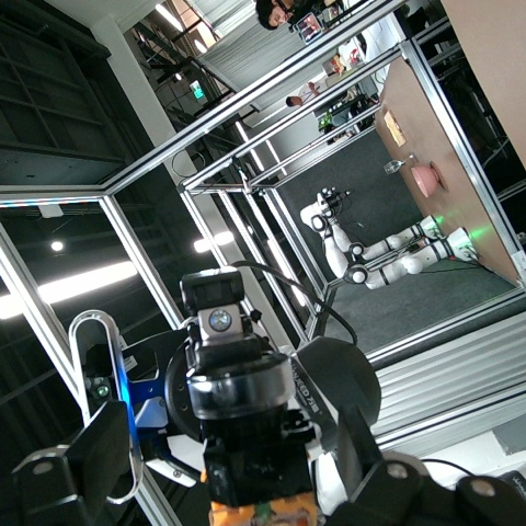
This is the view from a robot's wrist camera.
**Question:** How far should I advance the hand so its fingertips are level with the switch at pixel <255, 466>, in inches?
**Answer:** About 0.3 in, forward only.

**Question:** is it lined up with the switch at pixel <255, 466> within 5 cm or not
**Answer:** Yes

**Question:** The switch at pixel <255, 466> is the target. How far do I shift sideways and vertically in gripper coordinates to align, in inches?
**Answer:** You'd move 0.3 in to the right and 1.0 in down.

